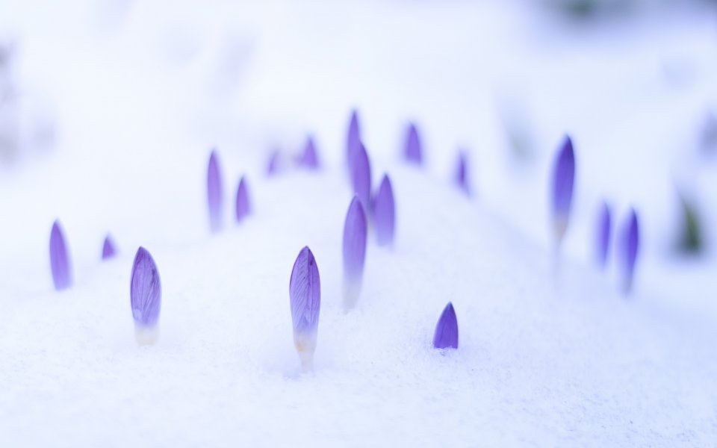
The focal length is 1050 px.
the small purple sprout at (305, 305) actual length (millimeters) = 46
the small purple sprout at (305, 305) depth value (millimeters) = 393
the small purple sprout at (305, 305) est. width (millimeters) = 11
